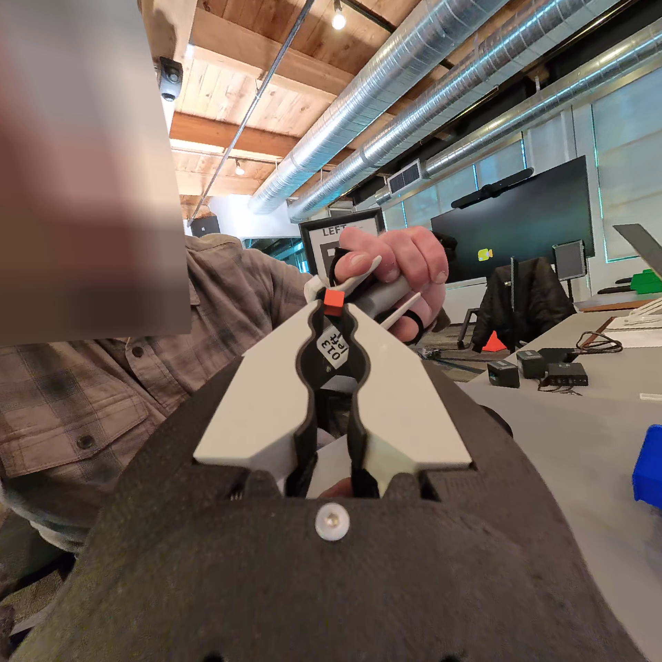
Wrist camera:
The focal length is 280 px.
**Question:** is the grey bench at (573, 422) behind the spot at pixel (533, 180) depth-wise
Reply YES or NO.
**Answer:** NO

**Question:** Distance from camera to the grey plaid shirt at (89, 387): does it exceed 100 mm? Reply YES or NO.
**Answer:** YES

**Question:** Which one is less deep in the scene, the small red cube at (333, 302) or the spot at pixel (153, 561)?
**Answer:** spot at pixel (153, 561)

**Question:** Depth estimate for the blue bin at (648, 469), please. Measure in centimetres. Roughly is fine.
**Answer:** 22

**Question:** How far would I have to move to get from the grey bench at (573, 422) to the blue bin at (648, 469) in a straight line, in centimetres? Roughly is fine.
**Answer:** 22

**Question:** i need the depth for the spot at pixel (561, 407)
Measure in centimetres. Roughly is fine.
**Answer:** 46

